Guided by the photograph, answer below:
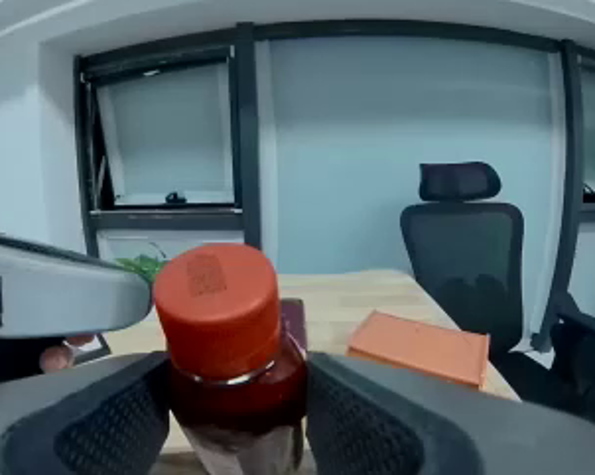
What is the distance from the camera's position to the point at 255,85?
3.964 feet

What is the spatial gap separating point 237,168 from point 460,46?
4.068 feet

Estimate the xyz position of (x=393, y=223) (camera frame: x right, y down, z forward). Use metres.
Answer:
(0.460, -0.062, 1.443)

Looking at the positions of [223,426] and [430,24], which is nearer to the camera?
[223,426]

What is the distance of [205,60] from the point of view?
1182mm

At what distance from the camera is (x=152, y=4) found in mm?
873

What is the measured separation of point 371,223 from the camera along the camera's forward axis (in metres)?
1.446

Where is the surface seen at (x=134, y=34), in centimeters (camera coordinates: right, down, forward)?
(-72.0, -94.0, 105.5)

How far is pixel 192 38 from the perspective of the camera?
1.155 meters

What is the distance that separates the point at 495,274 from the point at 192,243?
1338mm

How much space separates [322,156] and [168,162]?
2.668 ft

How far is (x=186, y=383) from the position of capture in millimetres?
93

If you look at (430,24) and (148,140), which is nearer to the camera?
(430,24)

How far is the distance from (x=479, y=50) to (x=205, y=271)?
1747 millimetres

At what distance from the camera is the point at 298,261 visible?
1.497 metres

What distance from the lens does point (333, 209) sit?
4.709ft

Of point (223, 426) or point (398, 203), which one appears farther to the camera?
point (398, 203)

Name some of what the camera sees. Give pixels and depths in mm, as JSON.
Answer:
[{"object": "red cap", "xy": [215, 296], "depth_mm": 83}]
